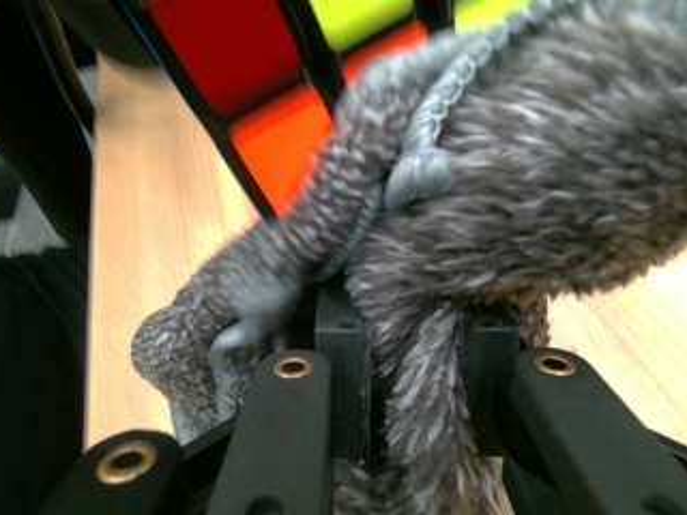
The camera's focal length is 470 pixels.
[INFO] the spot at pixel (550,481) distance from the cube near (269,97): 8.5 cm
[INFO] camera-to-cube near (269,97) distance: 9.9 cm
[INFO] the spot at pixel (101,217) observed depth: 22.0 cm
